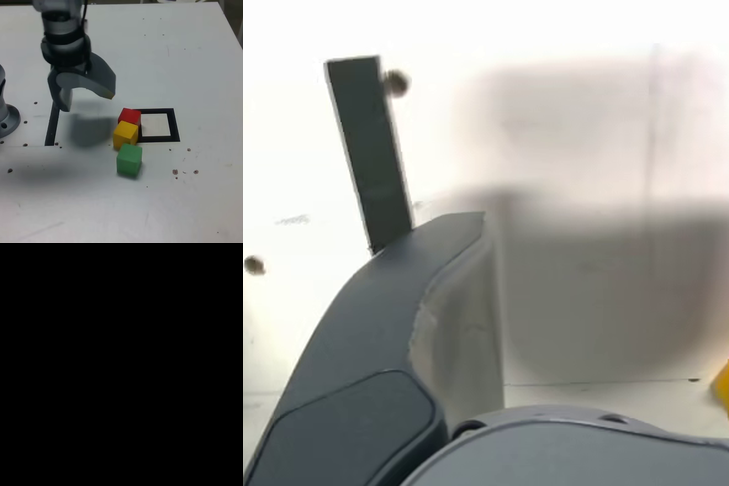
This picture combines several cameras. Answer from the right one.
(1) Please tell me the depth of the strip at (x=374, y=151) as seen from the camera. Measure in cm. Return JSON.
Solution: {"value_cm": 18.0}
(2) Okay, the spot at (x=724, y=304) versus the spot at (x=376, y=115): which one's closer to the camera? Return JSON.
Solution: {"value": "spot at (x=376, y=115)"}
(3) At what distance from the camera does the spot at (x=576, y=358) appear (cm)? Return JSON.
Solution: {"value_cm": 21.8}
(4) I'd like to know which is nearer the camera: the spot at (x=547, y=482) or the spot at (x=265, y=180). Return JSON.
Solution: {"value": "spot at (x=547, y=482)"}
